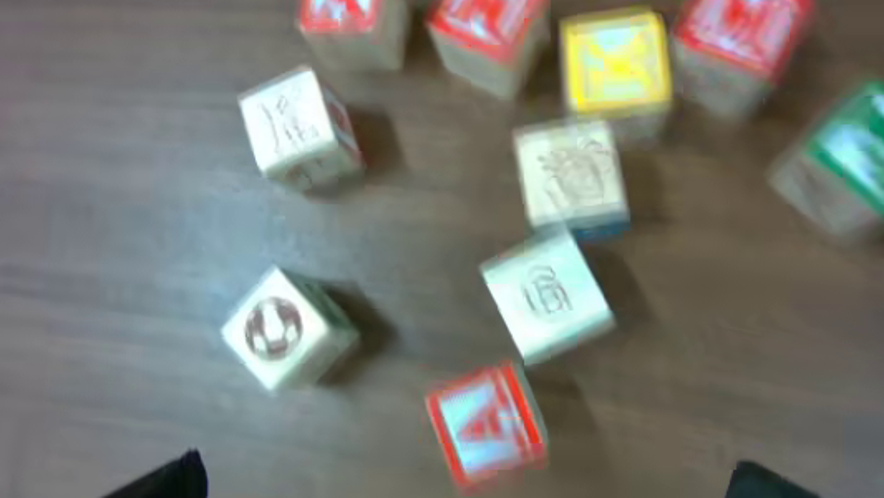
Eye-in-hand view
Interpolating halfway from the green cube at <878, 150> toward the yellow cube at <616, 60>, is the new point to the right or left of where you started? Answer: left
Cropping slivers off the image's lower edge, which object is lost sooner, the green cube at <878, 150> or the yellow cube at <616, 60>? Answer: the green cube
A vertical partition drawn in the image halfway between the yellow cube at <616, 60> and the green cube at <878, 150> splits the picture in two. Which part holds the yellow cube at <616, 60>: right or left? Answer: left
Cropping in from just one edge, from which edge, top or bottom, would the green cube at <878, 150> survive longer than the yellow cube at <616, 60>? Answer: top
